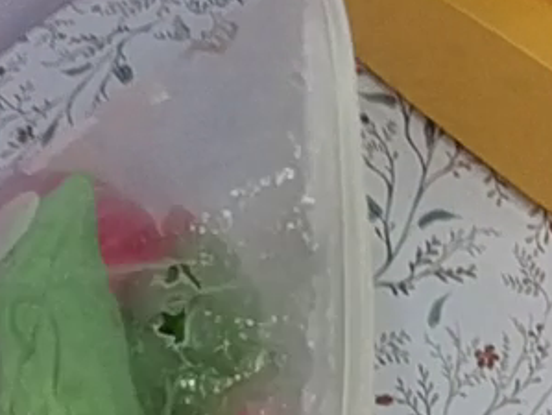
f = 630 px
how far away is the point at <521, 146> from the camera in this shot 349 millimeters
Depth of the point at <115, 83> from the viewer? 479 millimeters
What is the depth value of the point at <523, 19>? 492 millimeters
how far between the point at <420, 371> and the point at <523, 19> 330 millimeters
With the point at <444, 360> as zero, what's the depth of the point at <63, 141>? 118 millimeters
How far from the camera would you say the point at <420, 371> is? 323 millimeters
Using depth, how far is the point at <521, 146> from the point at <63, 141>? 314 millimeters
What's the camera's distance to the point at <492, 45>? 316 millimeters
